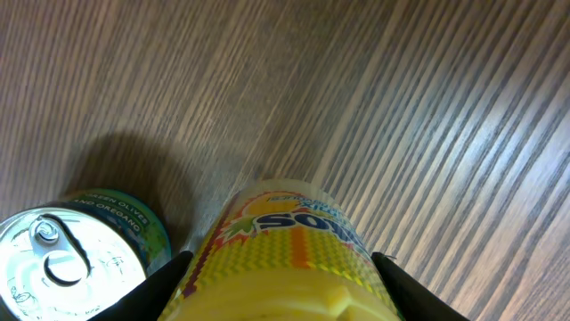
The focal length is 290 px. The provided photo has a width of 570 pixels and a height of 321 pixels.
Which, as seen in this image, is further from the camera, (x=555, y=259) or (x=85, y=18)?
(x=555, y=259)

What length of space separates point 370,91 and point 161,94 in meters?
0.104

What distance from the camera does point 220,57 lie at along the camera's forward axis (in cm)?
14.0

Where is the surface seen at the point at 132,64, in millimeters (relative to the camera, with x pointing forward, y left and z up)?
(141, 74, 47)

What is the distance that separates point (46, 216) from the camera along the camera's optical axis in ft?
0.406

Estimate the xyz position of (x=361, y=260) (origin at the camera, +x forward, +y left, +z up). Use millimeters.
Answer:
(73, -20, -26)

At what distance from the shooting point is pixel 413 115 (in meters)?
0.146

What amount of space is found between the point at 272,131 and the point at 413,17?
8.7cm

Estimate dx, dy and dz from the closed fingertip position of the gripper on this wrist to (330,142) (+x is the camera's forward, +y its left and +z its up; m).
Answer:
(0.053, -0.025, 0.044)

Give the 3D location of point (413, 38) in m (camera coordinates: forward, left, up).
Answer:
(0.139, -0.064, 0.058)

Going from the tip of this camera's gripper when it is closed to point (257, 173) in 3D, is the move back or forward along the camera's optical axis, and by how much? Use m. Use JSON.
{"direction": "forward", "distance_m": 0.056}

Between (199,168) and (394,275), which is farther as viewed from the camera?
(199,168)

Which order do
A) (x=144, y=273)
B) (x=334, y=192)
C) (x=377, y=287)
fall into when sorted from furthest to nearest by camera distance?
1. (x=334, y=192)
2. (x=144, y=273)
3. (x=377, y=287)

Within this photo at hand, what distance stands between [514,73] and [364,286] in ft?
0.476

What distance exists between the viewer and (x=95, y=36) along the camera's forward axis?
0.453 ft

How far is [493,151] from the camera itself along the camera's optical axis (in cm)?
15.0

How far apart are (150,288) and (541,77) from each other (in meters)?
0.191

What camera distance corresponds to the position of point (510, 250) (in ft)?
0.528

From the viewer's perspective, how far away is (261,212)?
83 millimetres

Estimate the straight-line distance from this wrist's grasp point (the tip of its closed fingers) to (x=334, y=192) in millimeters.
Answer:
67

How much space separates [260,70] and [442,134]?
98 millimetres

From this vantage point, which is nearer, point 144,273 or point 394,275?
point 394,275

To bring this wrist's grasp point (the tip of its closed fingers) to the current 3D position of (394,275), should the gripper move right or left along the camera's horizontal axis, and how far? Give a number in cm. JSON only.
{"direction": "right", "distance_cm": 3.0}

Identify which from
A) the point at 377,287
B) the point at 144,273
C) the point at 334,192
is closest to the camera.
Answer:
the point at 377,287

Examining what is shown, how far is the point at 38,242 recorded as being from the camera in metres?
0.126

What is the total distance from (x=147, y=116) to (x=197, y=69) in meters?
0.035

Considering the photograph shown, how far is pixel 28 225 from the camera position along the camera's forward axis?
124 millimetres
